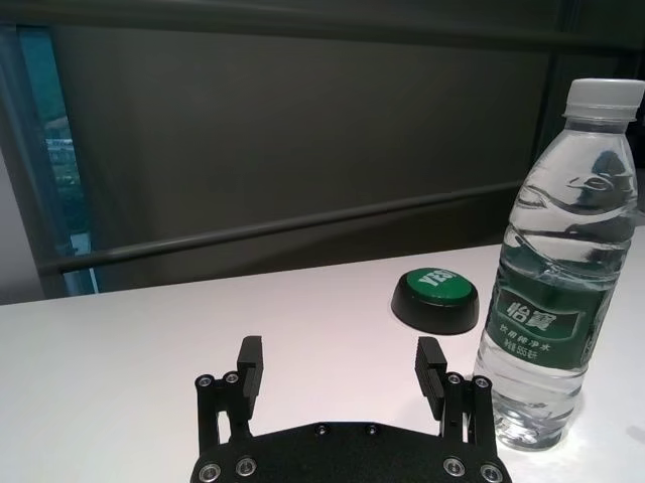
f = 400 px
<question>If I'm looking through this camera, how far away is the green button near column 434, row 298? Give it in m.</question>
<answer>Its depth is about 0.363 m.</answer>
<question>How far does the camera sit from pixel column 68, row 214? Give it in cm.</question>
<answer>73.2 cm, roughly.</answer>
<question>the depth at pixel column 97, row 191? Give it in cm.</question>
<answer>Around 74.4 cm.</answer>
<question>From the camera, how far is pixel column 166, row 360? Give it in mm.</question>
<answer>Close to 327 mm.</answer>
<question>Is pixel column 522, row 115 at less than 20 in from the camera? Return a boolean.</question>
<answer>false</answer>
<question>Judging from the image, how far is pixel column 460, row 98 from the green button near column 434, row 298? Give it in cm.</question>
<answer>I get 85.2 cm.</answer>
